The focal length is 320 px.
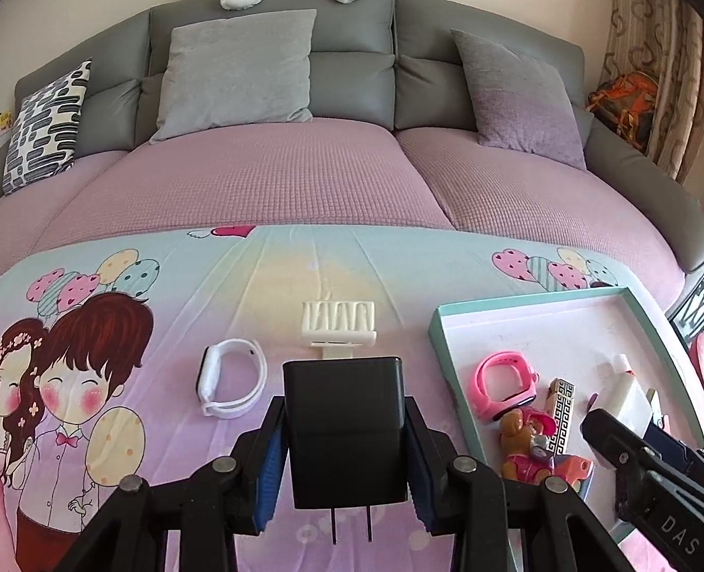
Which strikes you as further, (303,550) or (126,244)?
(126,244)

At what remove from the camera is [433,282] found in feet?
0.998

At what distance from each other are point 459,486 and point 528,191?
0.578m

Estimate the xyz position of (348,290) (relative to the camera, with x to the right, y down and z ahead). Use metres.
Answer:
(-0.003, 0.004, 0.287)

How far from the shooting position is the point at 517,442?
0.536 ft

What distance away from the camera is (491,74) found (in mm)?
655

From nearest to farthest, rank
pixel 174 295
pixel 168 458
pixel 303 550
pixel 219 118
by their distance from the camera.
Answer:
pixel 303 550 → pixel 168 458 → pixel 174 295 → pixel 219 118

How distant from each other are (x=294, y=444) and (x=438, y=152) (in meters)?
0.690

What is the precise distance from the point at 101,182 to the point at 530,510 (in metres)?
0.760

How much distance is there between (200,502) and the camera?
0.055 metres

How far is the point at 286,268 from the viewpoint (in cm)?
30.3

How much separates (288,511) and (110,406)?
0.163 m

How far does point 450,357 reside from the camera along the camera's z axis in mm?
211

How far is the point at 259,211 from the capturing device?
410 millimetres

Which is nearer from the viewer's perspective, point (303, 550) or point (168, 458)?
point (303, 550)

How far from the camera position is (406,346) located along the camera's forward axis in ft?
0.817

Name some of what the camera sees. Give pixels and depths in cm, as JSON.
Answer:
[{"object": "black charger", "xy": [346, 424], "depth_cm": 9.4}, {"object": "cream rack", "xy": [338, 324], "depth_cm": 20.9}, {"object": "grey sofa", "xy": [352, 68], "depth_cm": 73.6}, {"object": "cartoon-print cloth", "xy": [100, 342], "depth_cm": 21.9}, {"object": "white watch", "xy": [231, 382], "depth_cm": 21.4}]

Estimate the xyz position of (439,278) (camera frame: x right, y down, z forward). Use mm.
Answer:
(88, -8, 310)
